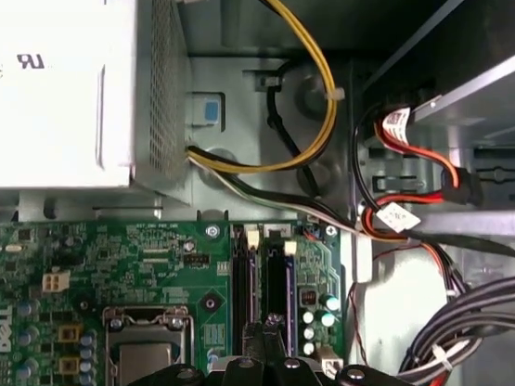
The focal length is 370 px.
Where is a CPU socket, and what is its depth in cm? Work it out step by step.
Pixel: (143, 352)
Opposite edges: (104, 349), (194, 344)
Apparent size = √((194 − 104)² + (349 − 344)²) = 90 px
Actual size ≈ 5.2 cm
Distance from the camera = focal length × actual size ÷ apparent size = 370 × 5.2 ÷ 90 = 21.4 cm
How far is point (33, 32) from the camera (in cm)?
8.5
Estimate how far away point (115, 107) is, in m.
0.085
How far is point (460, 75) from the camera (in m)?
0.140
